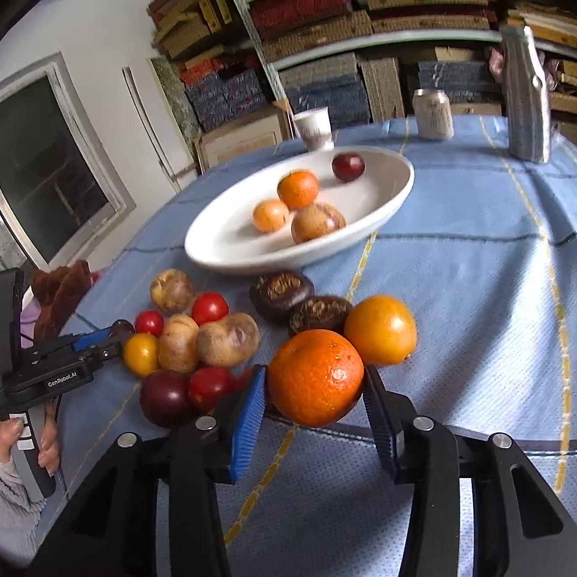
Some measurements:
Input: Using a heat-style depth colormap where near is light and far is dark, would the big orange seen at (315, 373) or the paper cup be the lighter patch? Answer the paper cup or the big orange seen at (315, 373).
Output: the big orange
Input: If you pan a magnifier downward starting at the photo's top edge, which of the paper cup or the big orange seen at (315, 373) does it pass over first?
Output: the paper cup
